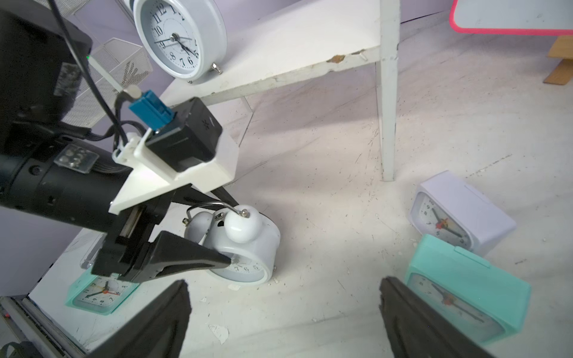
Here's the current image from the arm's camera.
Question: One person says the round white twin-bell alarm clock near [237, 231] is left of the mint green square clock near [474, 294] in the camera view; another says right. Which word did the correct person use: right or left?
Answer: Left

Question: If a laser pointer held at the round white twin-bell alarm clock near [237, 231] put its dot on the mint green square clock near [474, 294], in which direction across the image was it shining, left or right?
Answer: Right

Question: After mirroring the image top-to-bottom, which would appear higher, the round white twin-bell alarm clock near [237, 231] or the mint green square clock near [474, 294]?
Answer: The mint green square clock

Question: If y grows downward from the top of the photo, does the mint green square clock near [474, 294] have a smaller y than the round white twin-bell alarm clock near [237, 231]?
Answer: No

